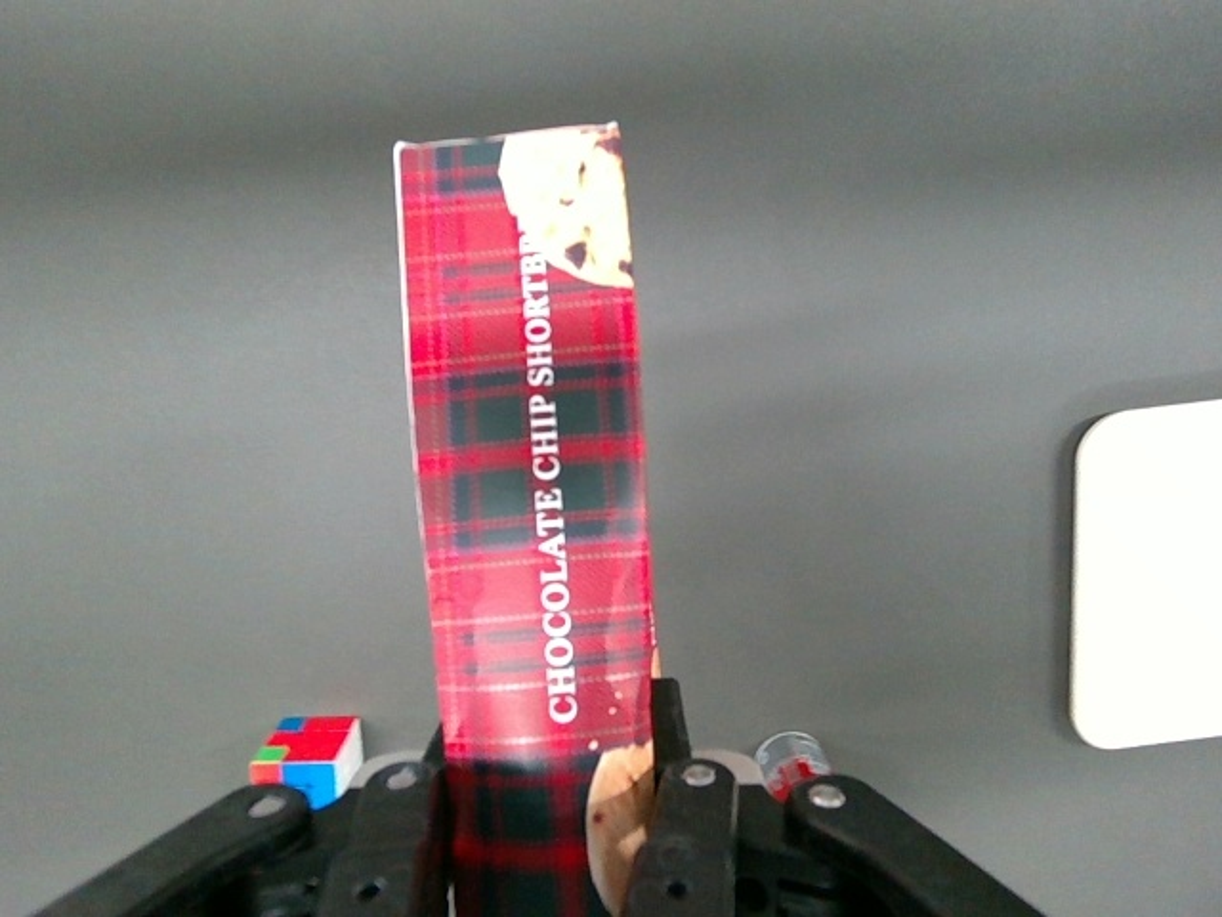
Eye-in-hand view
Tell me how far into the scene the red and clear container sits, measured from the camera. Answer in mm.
551
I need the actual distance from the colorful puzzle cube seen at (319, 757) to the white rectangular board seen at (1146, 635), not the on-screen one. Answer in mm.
609
